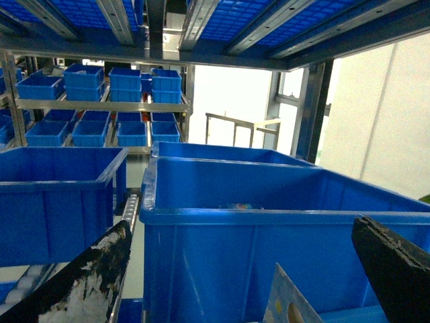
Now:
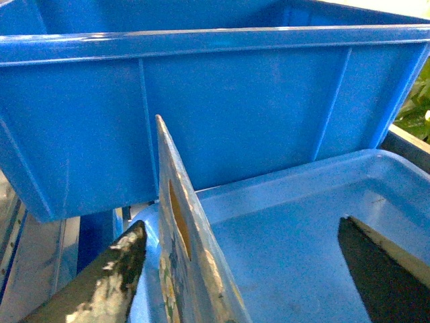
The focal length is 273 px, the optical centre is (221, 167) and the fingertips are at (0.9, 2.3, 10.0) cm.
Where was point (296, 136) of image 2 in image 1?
[347, 284]
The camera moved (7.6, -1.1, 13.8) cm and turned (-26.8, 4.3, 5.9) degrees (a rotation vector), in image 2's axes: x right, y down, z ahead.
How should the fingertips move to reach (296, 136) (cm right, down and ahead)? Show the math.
In image 1: (347, 284)
Lens distortion: small
Corrected for the turn = (347, 284) rotated by (26.8, -4.3, -5.9) degrees = (319, 138)
Shift in x = 319 - 296 = 23 px
Pixels from centre = 319 - 221 = 98 px
Depth = (focal length · move right - pixels from centre · move ahead) / shift = (273 · 7.6 - 98 · 13.8) / 23 = (2074.8 - 1352.4) / 23 = 722.4 / 23 = 31.4 cm
Right of the camera = (x - centre x) · depth / focal length = (296 - 221) · 31.4 / 273 = 8.6 cm
Down from the camera = (y - centre y) · depth / focal length = (136 - 167) · 31.4 / 273 = -3.6 cm
Offset = (right, down, depth) - fingertips = (8.6, -3.6, 31.4) - (0.9, 2.3, 10.0) = (7.7, -5.9, 21.4) cm
Is that point where the fingertips would close? no
